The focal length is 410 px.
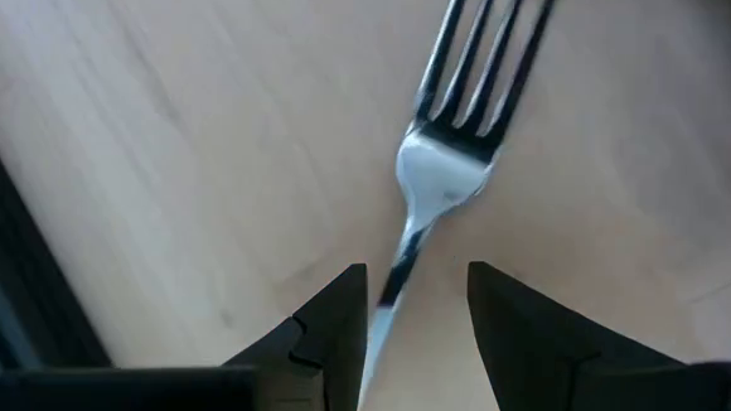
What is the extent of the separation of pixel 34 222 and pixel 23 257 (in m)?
0.011

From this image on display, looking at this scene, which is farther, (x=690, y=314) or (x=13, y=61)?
(x=13, y=61)

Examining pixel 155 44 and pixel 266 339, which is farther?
pixel 155 44

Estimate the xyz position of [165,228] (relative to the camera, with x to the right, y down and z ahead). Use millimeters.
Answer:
(-60, 7, 123)

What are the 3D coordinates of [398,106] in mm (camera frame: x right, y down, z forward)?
(9, -26, 107)

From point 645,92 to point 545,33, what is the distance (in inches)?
1.09

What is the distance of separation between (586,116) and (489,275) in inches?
1.79

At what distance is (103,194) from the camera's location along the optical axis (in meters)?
0.127

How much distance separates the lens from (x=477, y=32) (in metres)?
0.102

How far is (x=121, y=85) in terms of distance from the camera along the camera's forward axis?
0.405 feet

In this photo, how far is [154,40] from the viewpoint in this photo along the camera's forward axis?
12.0 cm

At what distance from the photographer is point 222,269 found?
0.395ft

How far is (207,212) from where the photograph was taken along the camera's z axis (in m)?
0.120

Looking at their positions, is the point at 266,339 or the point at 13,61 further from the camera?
the point at 13,61

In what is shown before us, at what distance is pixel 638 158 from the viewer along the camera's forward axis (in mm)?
96

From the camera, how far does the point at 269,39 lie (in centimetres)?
11.3

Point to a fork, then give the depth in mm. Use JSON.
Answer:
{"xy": [449, 163], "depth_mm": 104}

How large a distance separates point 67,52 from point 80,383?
0.128 metres
